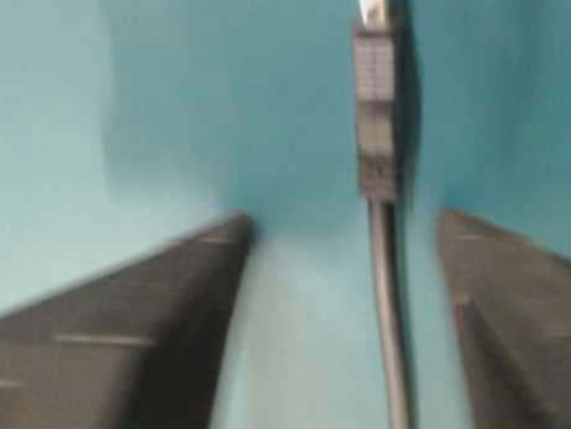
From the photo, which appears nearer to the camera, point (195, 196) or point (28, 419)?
point (28, 419)

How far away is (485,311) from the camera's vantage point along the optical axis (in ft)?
0.331

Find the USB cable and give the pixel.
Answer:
(386,314)

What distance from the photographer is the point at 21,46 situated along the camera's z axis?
148 mm

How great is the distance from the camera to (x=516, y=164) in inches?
5.88

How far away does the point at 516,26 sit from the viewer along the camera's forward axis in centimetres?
13.8

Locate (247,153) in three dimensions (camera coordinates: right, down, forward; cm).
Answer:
(-0.7, -1.2, 15.3)

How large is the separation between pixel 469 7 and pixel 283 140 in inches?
1.64

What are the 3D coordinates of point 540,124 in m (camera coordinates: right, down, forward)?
(0.047, -0.017, 0.145)

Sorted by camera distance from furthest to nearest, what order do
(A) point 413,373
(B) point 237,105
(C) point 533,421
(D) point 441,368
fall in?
(B) point 237,105, (A) point 413,373, (D) point 441,368, (C) point 533,421

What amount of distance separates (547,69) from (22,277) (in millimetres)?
113

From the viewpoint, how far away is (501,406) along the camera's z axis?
7.9 centimetres

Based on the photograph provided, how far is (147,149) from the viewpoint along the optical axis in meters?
0.155

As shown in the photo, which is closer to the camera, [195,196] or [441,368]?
[441,368]

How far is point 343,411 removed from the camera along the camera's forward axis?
0.584 feet

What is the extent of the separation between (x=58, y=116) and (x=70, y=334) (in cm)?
7.4

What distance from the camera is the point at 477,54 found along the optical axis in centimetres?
14.1
